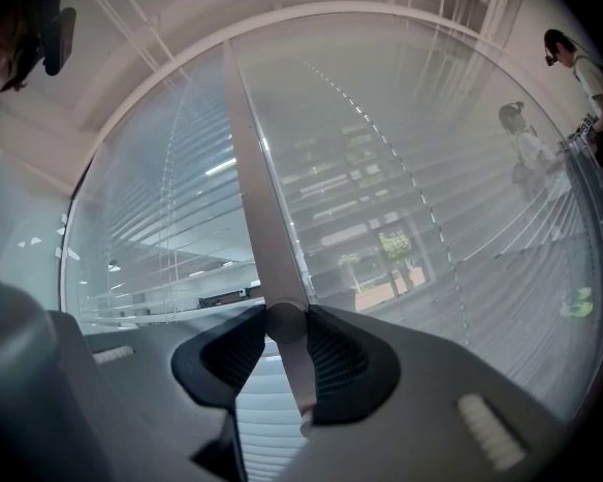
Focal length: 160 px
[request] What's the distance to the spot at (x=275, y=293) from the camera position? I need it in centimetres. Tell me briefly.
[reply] Estimated at 10.8 cm.
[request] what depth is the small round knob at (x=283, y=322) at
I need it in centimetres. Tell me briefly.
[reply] I'd estimate 10.3 cm.
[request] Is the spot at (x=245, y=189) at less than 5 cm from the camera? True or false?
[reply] False.
